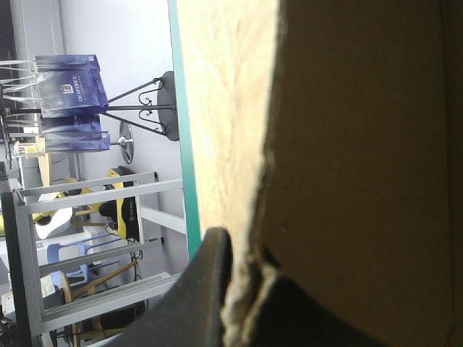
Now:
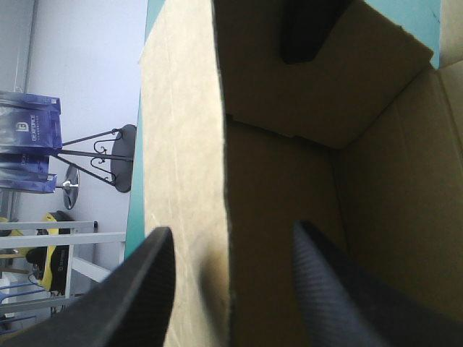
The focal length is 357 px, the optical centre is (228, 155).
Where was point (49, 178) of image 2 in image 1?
[103, 135]
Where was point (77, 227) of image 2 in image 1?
[139, 179]
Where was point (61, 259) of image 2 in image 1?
[130, 210]
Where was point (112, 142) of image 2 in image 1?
[155, 92]
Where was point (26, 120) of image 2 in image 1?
[69, 81]
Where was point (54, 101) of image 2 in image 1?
[91, 58]
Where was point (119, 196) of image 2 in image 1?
[171, 145]
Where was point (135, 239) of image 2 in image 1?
[193, 185]
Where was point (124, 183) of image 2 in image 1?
[174, 131]
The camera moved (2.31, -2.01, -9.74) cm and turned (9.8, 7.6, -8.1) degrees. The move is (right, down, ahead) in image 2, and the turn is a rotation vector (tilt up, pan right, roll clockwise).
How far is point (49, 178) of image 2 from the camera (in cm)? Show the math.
Same point in image 1: (103, 135)
Lens distortion: small
Corrected for the turn = (103, 135) rotated by (-9.8, -7.6, 8.1) degrees = (47, 175)
Disparity in y = 175 - 178 = -3 px, too small to triangulate
Depth ≈ 320.1 cm
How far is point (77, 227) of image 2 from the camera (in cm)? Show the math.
Same point in image 1: (139, 179)
Lens distortion: small
Corrected for the turn = (139, 179) rotated by (-9.8, -7.6, 8.1) degrees = (77, 227)
Disparity in x = 77 - 77 = 0 px, too small to triangulate
Depth ≈ 357.5 cm
